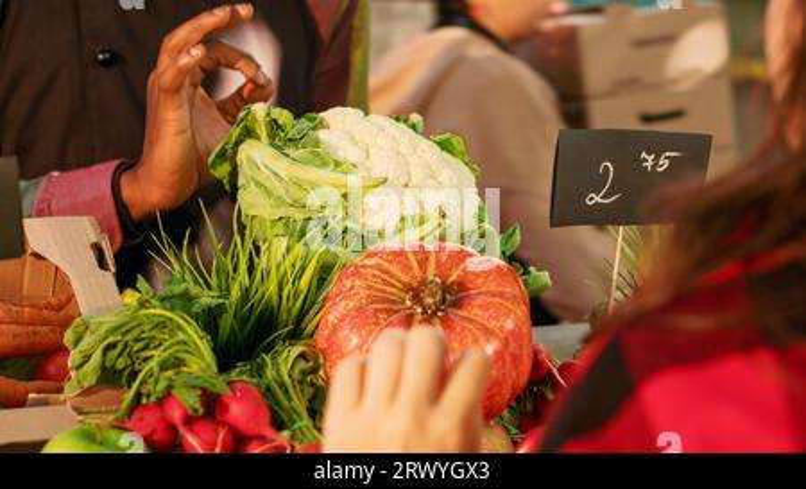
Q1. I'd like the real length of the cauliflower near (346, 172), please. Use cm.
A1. around 26.9 cm

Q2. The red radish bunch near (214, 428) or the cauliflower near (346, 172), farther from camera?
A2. the cauliflower

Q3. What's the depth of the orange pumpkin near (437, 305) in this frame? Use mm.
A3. around 1793 mm

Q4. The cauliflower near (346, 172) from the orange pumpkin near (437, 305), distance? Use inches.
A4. around 12.0 in

